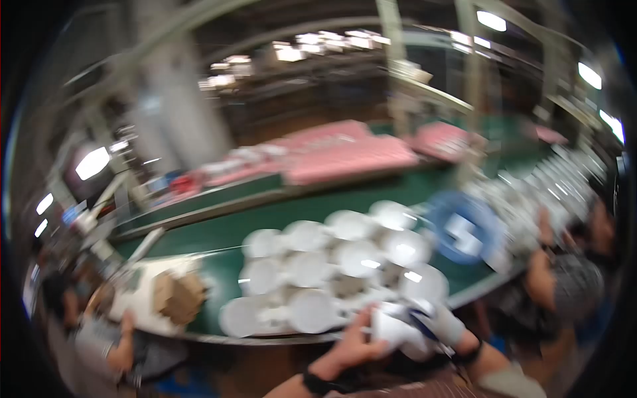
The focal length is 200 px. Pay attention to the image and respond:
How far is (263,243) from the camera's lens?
0.646 m

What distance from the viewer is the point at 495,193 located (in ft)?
2.029

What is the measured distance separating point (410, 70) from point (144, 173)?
2.291 metres

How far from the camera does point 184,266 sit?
75.4 cm

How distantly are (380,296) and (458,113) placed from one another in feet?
2.357

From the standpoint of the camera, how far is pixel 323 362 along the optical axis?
300 mm

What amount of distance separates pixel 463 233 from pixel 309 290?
569 mm

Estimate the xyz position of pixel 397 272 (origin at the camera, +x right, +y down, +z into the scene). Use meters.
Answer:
(0.238, 0.206, 0.570)

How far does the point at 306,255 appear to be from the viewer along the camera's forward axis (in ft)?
1.920

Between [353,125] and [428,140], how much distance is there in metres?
0.561

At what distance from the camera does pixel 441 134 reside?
3.012 ft

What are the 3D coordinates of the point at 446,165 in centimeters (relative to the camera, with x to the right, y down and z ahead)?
(63.7, -19.9, 87.0)

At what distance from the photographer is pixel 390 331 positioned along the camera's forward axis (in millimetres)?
312

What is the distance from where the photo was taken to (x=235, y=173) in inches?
47.69

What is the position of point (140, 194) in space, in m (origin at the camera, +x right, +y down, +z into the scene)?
(-1.394, -0.084, 1.135)

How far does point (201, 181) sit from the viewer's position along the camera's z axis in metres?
1.280
